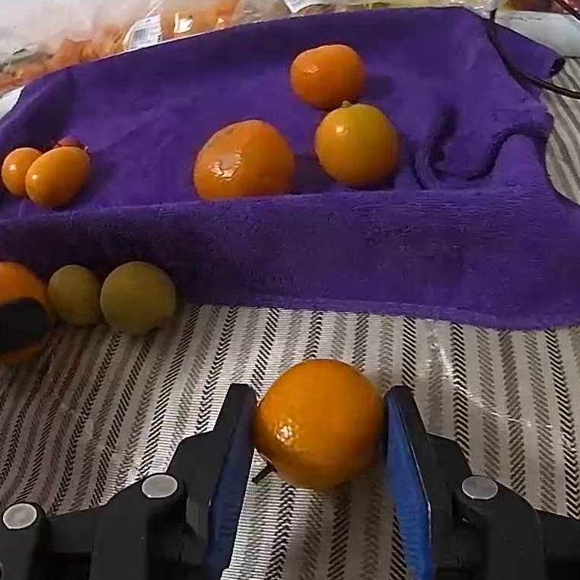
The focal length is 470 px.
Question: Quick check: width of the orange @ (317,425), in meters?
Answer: 0.031 m

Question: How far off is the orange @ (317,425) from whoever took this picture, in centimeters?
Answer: 10.3 cm

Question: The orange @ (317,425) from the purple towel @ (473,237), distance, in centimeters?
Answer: 7.2 cm

